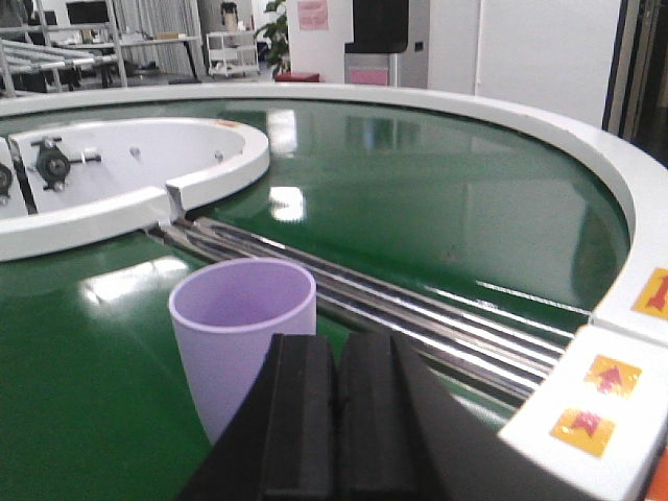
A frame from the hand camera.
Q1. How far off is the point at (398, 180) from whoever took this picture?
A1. roughly 76.2 centimeters

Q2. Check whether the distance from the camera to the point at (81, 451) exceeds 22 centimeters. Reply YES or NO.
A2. YES

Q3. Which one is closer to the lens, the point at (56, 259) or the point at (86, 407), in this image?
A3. the point at (86, 407)

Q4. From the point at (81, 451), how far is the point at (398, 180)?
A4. roughly 55.7 centimeters

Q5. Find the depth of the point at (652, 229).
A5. roughly 46.1 centimeters

